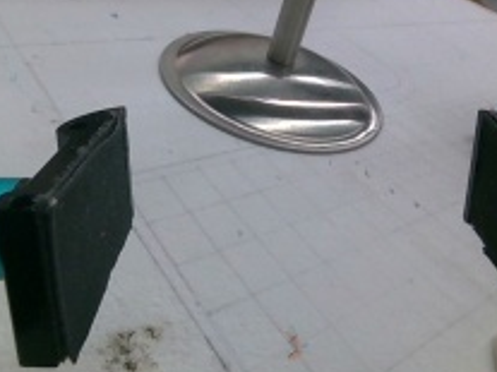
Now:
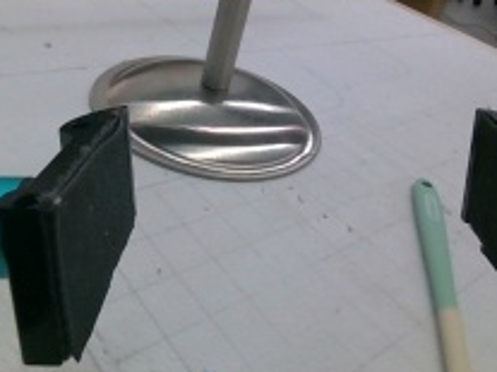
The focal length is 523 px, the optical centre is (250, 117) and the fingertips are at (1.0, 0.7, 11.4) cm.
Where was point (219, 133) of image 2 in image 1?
[287, 106]
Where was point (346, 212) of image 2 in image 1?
[412, 188]
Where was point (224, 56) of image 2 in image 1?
[292, 31]
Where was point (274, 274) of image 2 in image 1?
[348, 243]
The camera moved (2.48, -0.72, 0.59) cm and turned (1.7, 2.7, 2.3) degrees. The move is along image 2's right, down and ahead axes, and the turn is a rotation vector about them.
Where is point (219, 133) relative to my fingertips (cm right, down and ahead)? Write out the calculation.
Match in image 1: (287, 106)
Lens distortion: small
Without the rotation = (287, 106) rotated by (-1.7, -2.7, -2.3) degrees = (262, 121)
Parallax in x = 262 - 219 = 43 px
Pixels from centre = 262 - 250 = 12 px
Depth = (focal length · move right - pixels from centre · move ahead) / parallax = (523 · 2.48 - 12 · 0.59) / 43 = (1297.04 - 7.08) / 43 = 1289.96 / 43 = 30.0 cm
Right of the camera = (x - centre x) · depth / focal length = (219 - 250) · 30.0 / 523 = -1.8 cm
Down from the camera = (y - centre y) · depth / focal length = (133 - 117) · 30.0 / 523 = 0.9 cm
Offset = (right, down, depth) - fingertips = (-1.8, 0.9, 30.0) - (1.0, 0.7, 11.4) = (-2.8, 0.2, 18.6) cm
Between the fingers? no
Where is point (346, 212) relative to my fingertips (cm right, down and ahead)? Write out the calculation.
Match in image 1: (412, 188)
Lens distortion: small
Without the rotation = (412, 188) rotated by (-1.7, -2.7, -2.3) degrees = (389, 197)
Parallax in x = 389 - 346 = 43 px
Pixels from centre = 389 - 250 = 139 px
Depth = (focal length · move right - pixels from centre · move ahead) / parallax = (523 · 2.48 - 139 · 0.59) / 43 = (1297.04 - 82.01) / 43 = 1215.03 / 43 = 28.3 cm
Right of the camera = (x - centre x) · depth / focal length = (346 - 250) · 28.3 / 523 = 5.2 cm
Down from the camera = (y - centre y) · depth / focal length = (212 - 117) · 28.3 / 523 = 5.1 cm
Offset = (right, down, depth) - fingertips = (5.2, 5.1, 28.3) - (1.0, 0.7, 11.4) = (4.2, 4.4, 16.9) cm
Between the fingers? no
